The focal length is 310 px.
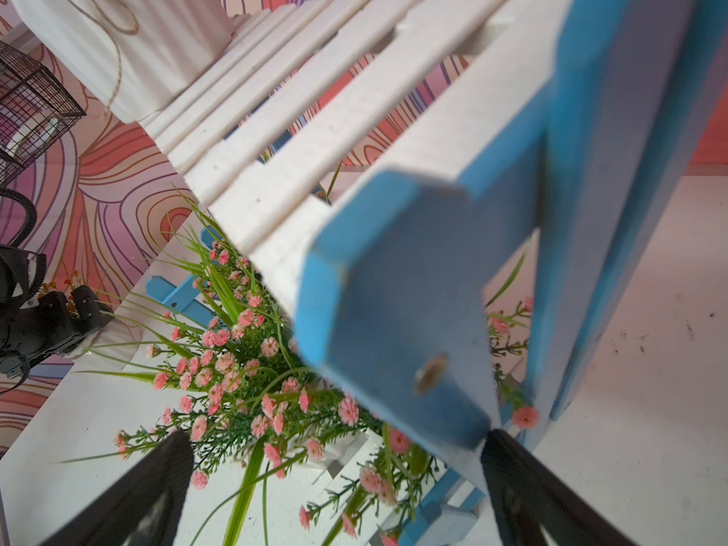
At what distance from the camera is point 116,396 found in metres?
0.471

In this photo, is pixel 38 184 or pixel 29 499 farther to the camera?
pixel 38 184

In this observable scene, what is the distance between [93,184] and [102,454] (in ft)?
1.579

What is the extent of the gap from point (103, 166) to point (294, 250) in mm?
770

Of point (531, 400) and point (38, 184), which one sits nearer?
point (531, 400)

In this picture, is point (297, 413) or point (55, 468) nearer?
point (297, 413)

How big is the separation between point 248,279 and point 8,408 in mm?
712

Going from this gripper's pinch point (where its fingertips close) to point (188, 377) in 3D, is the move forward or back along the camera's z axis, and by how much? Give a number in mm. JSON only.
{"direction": "forward", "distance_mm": 92}

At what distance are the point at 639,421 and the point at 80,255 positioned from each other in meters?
0.869

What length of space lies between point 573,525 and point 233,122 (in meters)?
0.151

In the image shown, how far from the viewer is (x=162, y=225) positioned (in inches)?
27.83

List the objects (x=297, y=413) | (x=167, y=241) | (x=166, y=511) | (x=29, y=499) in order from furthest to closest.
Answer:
(x=167, y=241), (x=29, y=499), (x=297, y=413), (x=166, y=511)

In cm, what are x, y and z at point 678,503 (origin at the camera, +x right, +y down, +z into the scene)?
(20.4, 14.0, 21.7)

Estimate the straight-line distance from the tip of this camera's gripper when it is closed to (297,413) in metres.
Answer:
0.079

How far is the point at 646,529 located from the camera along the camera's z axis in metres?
0.215

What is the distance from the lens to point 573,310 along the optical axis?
8.4 centimetres

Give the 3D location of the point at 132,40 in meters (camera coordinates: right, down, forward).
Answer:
(-0.113, -0.105, 0.139)

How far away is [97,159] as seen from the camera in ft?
1.914

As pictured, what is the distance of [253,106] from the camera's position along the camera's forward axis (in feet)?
0.400

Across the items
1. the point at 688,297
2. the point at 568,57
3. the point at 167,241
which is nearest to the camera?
the point at 568,57

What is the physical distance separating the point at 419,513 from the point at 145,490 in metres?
0.099

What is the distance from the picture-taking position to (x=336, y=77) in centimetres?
10.5

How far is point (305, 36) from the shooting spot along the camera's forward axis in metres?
0.132

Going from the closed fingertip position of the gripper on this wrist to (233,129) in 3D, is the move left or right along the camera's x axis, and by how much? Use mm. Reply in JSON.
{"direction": "left", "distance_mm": 47}

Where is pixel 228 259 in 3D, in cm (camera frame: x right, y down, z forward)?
(-11.9, -1.1, 26.0)

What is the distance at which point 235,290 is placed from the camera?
9.41 inches

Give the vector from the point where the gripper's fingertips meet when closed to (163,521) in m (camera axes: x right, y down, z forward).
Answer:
(-0.046, 0.011, -0.018)
